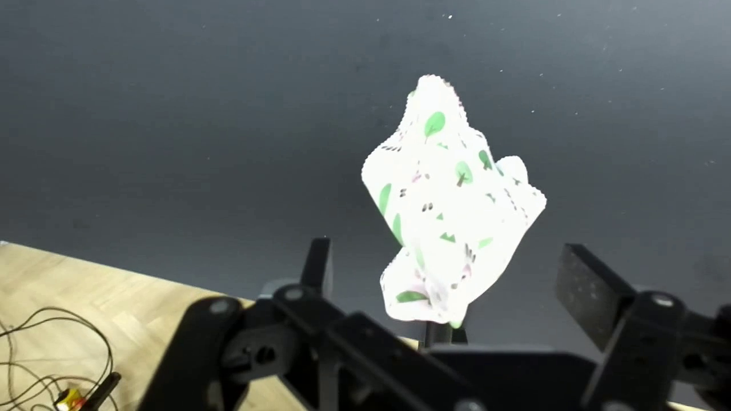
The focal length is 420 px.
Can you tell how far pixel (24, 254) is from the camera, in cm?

151.1

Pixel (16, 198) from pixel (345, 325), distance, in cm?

63.6

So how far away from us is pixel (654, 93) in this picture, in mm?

436

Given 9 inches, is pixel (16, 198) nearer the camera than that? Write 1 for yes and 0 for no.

0

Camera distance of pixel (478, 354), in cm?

9.5

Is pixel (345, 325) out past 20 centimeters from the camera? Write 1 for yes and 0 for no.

0

